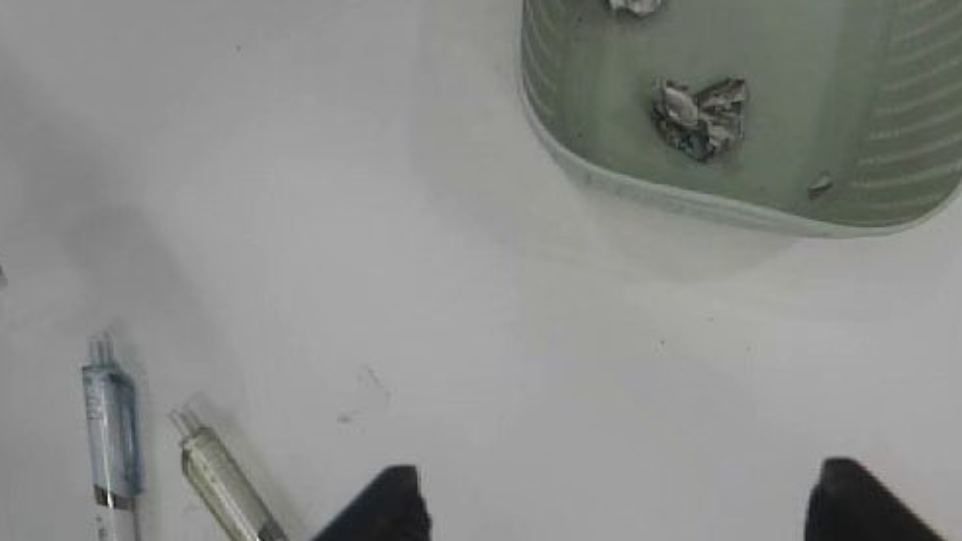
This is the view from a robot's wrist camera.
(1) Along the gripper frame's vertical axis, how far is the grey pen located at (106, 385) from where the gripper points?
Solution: 10.5 centimetres down
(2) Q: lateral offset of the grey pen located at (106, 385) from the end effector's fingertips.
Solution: 18.1 centimetres to the left
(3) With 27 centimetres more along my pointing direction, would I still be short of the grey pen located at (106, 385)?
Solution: No
